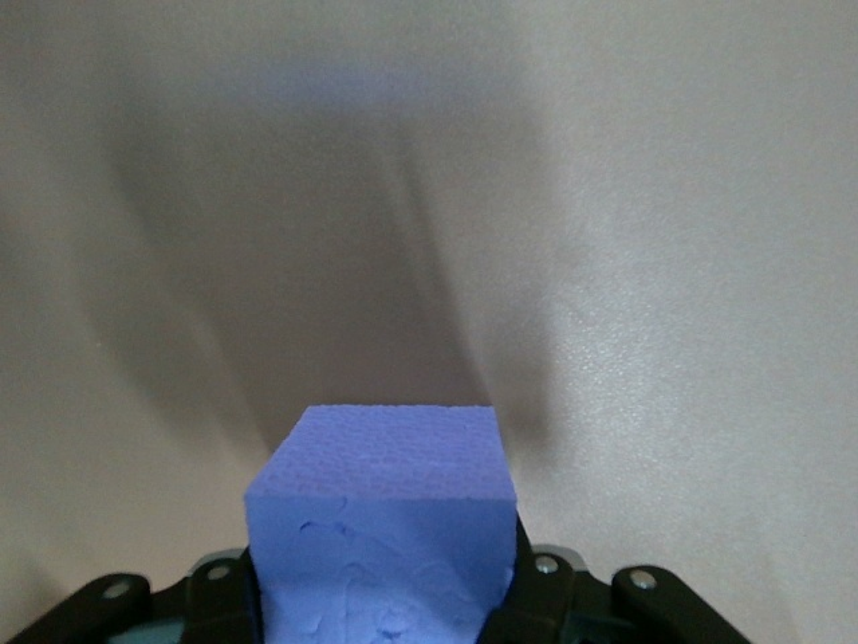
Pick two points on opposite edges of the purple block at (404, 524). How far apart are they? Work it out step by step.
Physical span ≈ 5.6 cm
Edges: (248, 524), (515, 524)
Apparent span = 515 - 248 = 267 px
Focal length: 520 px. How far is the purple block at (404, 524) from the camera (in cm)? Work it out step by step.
Distance from the camera = focal length × physical span / apparent span = 520 × 5.6 / 267 = 10.9 cm
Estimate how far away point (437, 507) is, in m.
0.106
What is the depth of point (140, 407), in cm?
17.5
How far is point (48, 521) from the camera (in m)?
0.187
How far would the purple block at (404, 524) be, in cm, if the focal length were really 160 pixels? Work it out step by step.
Distance from the camera = focal length × physical span / apparent span = 160 × 5.6 / 267 = 3.4 cm
